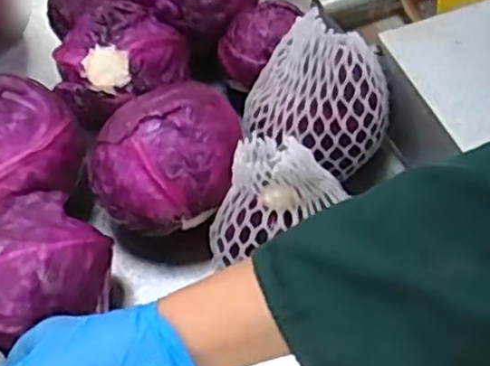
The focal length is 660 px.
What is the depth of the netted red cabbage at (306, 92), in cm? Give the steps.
Edges: (322, 7), (244, 136)
Actual span: about 13.6 cm
Span in the image = sqrt((322 - 244)^2 + (136 - 7)^2) = 151 px
Depth = focal length * actual span / span in the image = 660 * 13.6 / 151 = 59.4 cm
